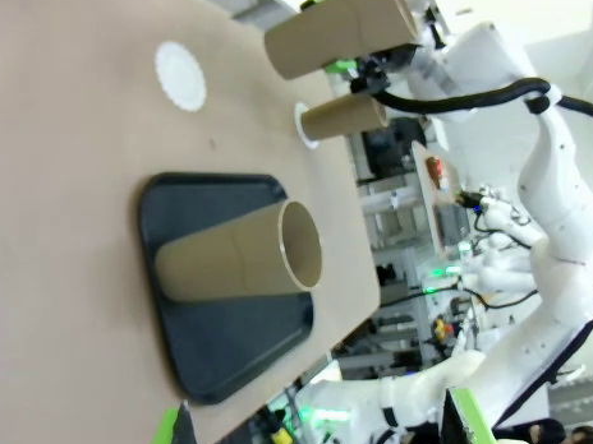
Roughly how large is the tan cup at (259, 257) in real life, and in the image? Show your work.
Real span ~ 16.6 cm
Endpoints: (163, 290), (318, 238)
Span in pixels = sqrt((318 - 163)**2 + (290 - 238)**2) = 163 px
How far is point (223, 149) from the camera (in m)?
0.630
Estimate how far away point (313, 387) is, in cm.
100.9
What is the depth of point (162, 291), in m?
0.471
